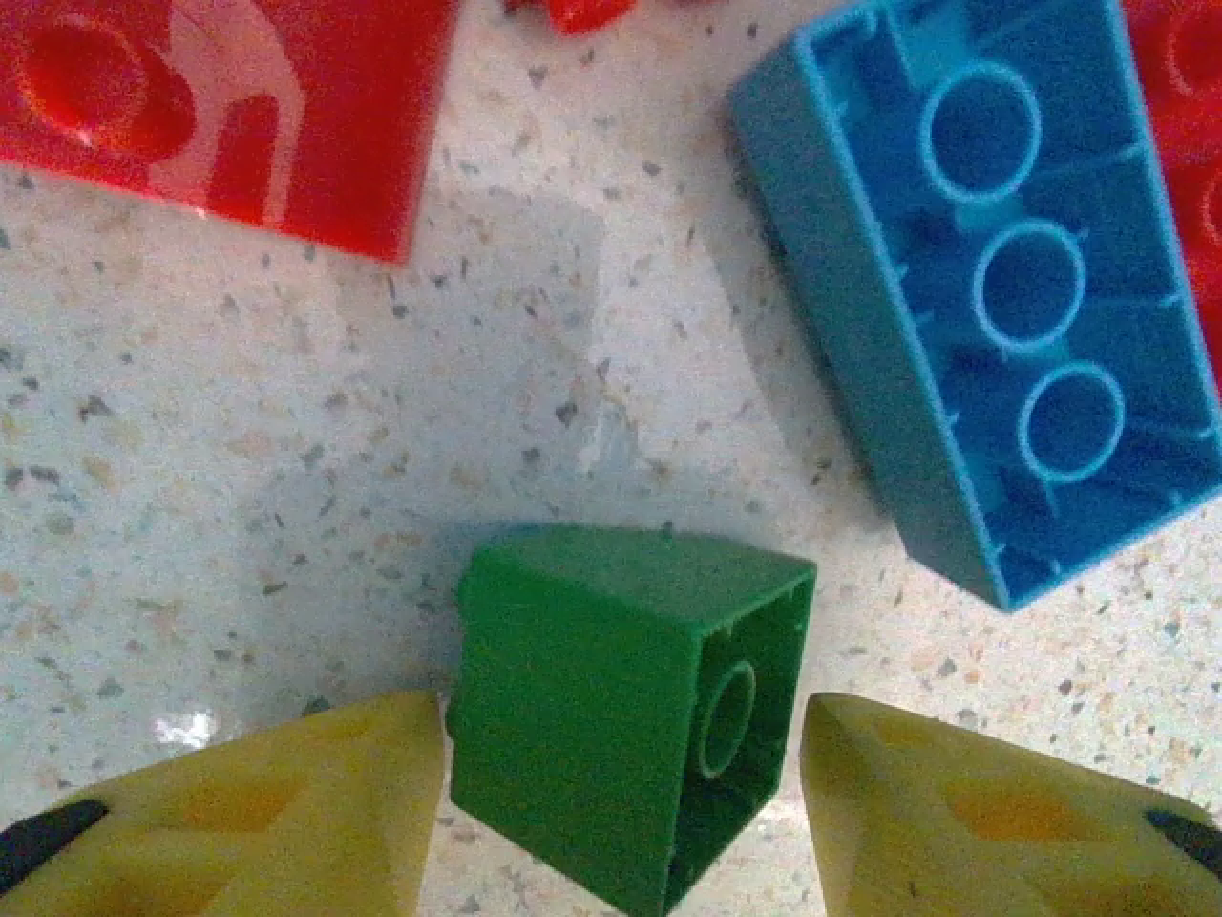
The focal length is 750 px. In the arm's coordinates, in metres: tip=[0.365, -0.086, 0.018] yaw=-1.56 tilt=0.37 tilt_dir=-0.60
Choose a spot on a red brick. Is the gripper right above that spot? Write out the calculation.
Red brick: at (249, 96)
Where the gripper would land: (620, 730)
Error right in the picture ≈ -0.035 m
Error up in the picture ≈ 0.069 m
Picture right, in the arm's axes = (cos(yaw), sin(yaw)) = (cos(-1.56), sin(-1.56)) = (0.011, -1.000)
Picture up, in the arm's axes = (-sin(yaw), cos(yaw)) = (1.000, 0.011)
Move = error right * picture right + error up * picture up = -0.035 * (0.011, -1.000) + 0.069 * (1.000, 0.011) = (0.069, 0.036) m
New position = tip + move = (0.365, -0.086) + (0.069, 0.036) = (0.434, -0.050) m
Length of the move = sqrt(0.069^2 + 0.036^2) = 0.078 m
Lined up (within 0.02 m)? 0.078 >= 0.02, so no
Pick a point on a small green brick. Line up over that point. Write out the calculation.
Small green brick: at (611, 726)
Where the gripper would land: (620, 730)
Error right in the picture ≈ -0.005 m
Error up in the picture ≈ 0.011 m
Picture right, in the arm's axes = (cos(yaw), sin(yaw)) = (cos(-1.56), sin(-1.56)) = (0.011, -1.000)
Picture up, in the arm's axes = (-sin(yaw), cos(yaw)) = (1.000, 0.011)
Move = error right * picture right + error up * picture up = -0.005 * (0.011, -1.000) + 0.011 * (1.000, 0.011) = (0.011, 0.005) m
New position = tip + move = (0.365, -0.086) + (0.011, 0.005) = (0.376, -0.081) m
Length of the move = sqrt(0.011^2 + 0.005^2) = 0.012 m
Lined up before moving (within 0.02 m)? 0.012 < 0.02, so yes
